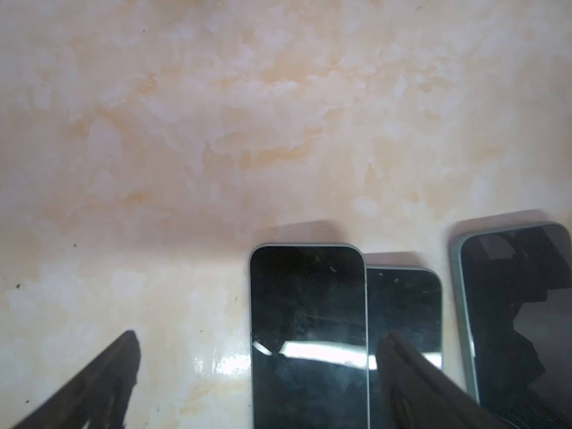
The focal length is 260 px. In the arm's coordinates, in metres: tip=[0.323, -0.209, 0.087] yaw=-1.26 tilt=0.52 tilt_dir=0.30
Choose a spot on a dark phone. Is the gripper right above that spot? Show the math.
Dark phone: at (403, 290)
Where the gripper would land: (255, 291)
Error right in the picture ≈ 0.095 m
Error up in the picture ≈ 0.001 m
Picture right, in the arm's axes = (cos(yaw), sin(yaw)) = (cos(-1.26), sin(-1.26)) = (0.306, -0.952)
Picture up, in the arm's axes = (-sin(yaw), cos(yaw)) = (0.952, 0.306)
Move = error right · picture right + error up · picture up = 0.095 · (0.306, -0.952) + 0.001 · (0.952, 0.306) = (0.030, -0.090) m
Target = tip + move = (0.323, -0.209) + (0.030, -0.090) = (0.353, -0.299) m
Distance to move = √(0.030² + (-0.090)²) = 0.095 m
Lined up (within 0.02 m)? 0.095 ≥ 0.02, so no
